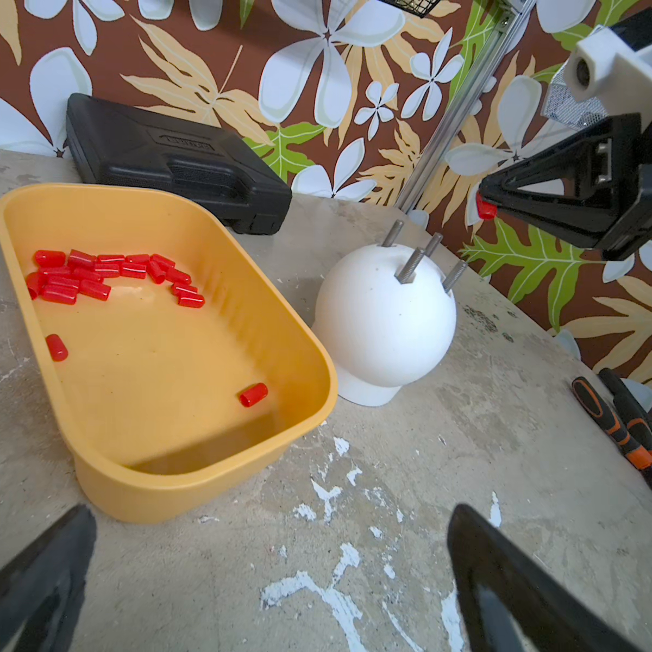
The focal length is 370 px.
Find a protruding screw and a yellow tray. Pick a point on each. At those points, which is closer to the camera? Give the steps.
Protruding screw: at (404, 275), depth: about 27.6 cm
Yellow tray: at (165, 440), depth: about 23.3 cm
Compare the depths: 23.3 < 27.6
Answer: yellow tray
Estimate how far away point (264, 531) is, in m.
0.218
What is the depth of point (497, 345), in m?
0.515
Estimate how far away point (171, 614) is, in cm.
17.5
